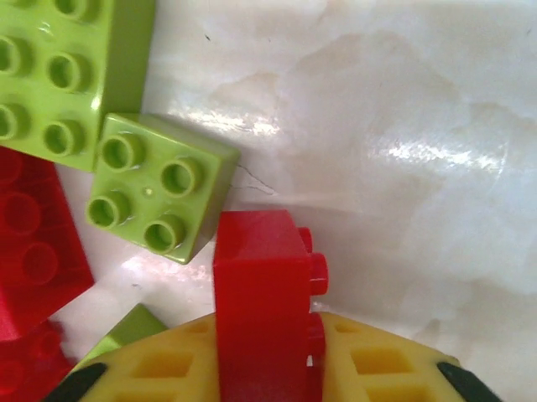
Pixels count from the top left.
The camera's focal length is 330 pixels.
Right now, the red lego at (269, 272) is 3.4 centimetres from the gripper tips.
